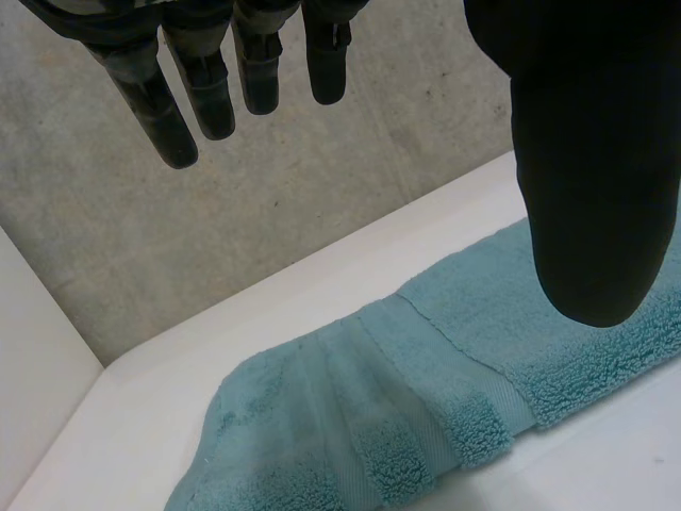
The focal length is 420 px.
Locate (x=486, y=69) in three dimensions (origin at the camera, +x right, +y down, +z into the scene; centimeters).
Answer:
(24.7, -32.2, 70.5)

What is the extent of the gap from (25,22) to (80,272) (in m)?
0.34

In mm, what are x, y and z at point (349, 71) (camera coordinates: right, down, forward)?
(13, -295, 655)

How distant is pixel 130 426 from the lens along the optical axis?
0.42 m

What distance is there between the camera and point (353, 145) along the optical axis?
0.68 metres

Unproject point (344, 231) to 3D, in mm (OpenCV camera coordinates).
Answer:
(5, -46, 703)

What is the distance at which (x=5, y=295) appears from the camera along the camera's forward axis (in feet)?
1.73

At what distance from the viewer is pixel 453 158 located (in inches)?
28.47

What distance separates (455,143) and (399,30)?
0.20 meters

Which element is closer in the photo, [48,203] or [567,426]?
[567,426]

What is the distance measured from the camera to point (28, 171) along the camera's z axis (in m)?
0.58

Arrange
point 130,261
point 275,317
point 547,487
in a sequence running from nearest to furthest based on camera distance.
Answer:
point 547,487, point 275,317, point 130,261

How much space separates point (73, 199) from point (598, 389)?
667 mm

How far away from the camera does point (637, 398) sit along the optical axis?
21.2 centimetres

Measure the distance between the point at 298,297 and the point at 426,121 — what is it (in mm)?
376

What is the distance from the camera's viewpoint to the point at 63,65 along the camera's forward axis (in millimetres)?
565

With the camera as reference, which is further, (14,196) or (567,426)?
(14,196)

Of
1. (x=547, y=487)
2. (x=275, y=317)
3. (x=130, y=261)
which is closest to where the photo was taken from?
(x=547, y=487)

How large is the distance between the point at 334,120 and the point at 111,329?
48.1 cm

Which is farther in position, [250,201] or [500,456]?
[250,201]

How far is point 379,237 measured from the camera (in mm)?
629

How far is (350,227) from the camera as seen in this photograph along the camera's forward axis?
70.4 cm

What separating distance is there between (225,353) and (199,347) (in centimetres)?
7.0
